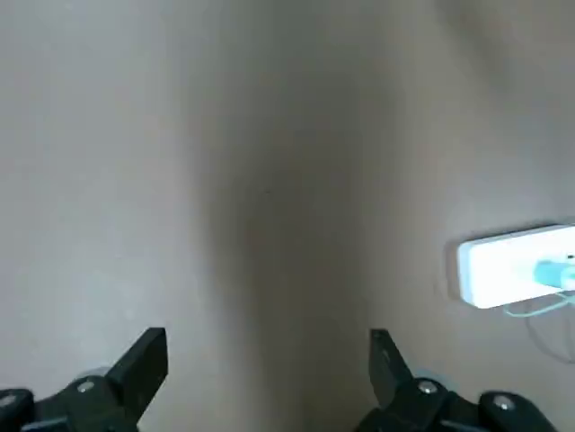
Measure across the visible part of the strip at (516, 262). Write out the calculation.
Actual span: about 9.1 cm
Endpoints: (511, 233), (524, 300)
Apparent span = sqrt((524 - 511)^2 + (300 - 233)^2) = 68 px
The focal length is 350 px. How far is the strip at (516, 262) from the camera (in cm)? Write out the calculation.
Distance from the camera = focal length * actual span / apparent span = 350 * 9.1 / 68 = 46.8 cm
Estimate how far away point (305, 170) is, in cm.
42.8
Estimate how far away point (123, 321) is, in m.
0.398
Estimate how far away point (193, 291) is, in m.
0.411
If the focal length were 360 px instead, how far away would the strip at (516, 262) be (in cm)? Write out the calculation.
Distance from the camera = focal length * actual span / apparent span = 360 * 9.1 / 68 = 48.2 cm
